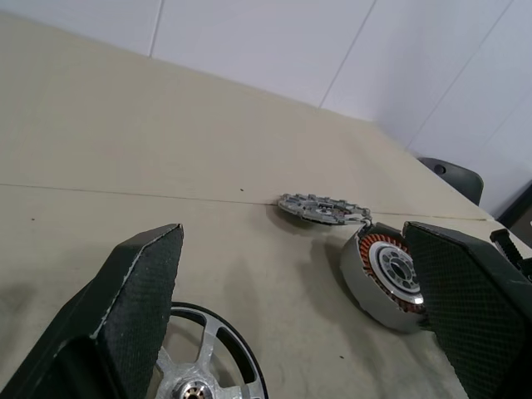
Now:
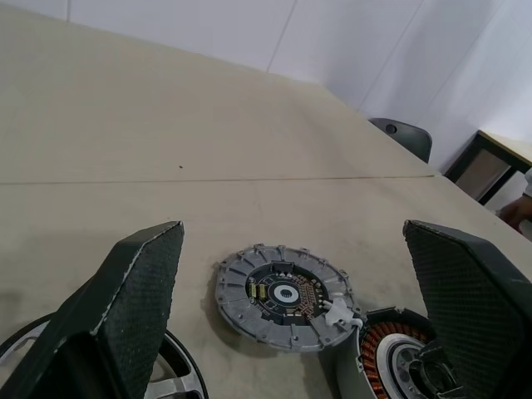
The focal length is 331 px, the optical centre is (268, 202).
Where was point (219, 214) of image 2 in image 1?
[274, 236]
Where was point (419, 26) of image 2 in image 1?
[474, 70]
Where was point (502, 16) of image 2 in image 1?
out of view
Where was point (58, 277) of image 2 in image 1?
hidden
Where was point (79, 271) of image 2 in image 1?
hidden
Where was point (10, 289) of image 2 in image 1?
hidden
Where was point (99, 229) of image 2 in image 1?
hidden
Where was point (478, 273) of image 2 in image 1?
on the gripper
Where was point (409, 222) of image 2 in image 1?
on the gripper
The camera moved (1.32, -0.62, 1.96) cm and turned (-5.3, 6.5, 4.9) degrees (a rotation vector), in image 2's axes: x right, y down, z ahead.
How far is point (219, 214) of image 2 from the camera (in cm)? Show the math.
Match in image 1: (274, 236)
Lens distortion: small
Corrected for the turn = (274, 236) rotated by (5.3, -6.5, -4.9) degrees = (238, 206)
Shift in x = 238 − 219 = 19 px
Pixels from centre = 238 − 268 = -30 px
Depth = (focal length × move right − pixels from centre × move ahead) / shift = (331 × 1.32 − (-30) × 1.96) / 19 = (436.92 − (-58.8)) / 19 = 495.72 / 19 = 26.1 cm
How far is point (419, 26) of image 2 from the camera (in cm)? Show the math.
Match in image 1: (474, 70)
Lens distortion: small
Corrected for the turn = (474, 70) rotated by (5.3, -6.5, -4.9) degrees = (420, 27)
Shift in x = 420 − 419 = 1 px, too small to triangulate
Depth by eye ≈ 83.9 cm
